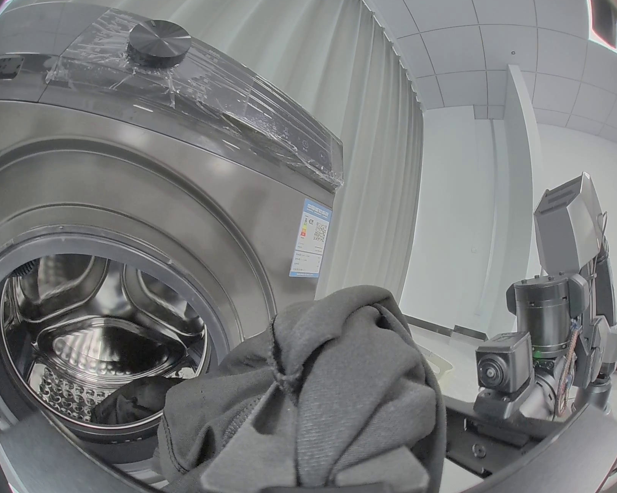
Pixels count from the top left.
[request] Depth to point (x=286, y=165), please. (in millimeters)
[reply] 232 mm.
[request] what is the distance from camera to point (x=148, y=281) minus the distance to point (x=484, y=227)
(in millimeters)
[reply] -1461 mm.
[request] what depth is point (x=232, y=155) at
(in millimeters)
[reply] 182 mm.
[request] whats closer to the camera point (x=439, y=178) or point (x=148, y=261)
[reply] Point (x=148, y=261).
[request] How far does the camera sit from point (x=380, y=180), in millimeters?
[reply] 1364 mm.
